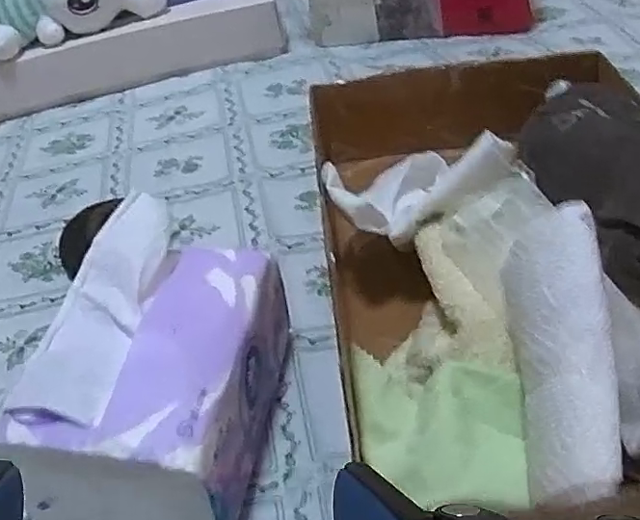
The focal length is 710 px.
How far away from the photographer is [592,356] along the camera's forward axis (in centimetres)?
25.4

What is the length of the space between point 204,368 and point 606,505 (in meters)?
0.162

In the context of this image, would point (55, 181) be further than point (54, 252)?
Yes

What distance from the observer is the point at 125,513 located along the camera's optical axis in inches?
10.71

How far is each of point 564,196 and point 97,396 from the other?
0.818 feet

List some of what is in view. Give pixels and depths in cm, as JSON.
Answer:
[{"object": "dark cap", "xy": [632, 187], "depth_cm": 31.5}, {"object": "tissue box", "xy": [162, 377], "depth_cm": 27.6}, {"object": "rolled white towel", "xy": [561, 349], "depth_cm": 26.1}]

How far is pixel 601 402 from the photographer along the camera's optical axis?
0.809ft

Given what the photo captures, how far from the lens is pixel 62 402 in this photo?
10.57 inches

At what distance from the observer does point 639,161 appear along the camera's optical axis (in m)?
0.325

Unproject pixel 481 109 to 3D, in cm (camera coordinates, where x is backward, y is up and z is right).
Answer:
(-49.3, 10.5, 11.6)

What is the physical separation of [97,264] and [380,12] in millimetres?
462

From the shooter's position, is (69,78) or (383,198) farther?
(69,78)

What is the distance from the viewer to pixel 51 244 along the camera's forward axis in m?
0.489

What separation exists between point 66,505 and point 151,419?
2.49 inches

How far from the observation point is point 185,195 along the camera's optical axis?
1.687 feet

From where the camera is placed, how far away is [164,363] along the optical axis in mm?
283

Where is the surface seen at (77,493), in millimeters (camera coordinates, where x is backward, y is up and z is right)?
(-269, -95, -96)

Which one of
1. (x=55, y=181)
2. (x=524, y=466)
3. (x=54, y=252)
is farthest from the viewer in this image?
(x=55, y=181)
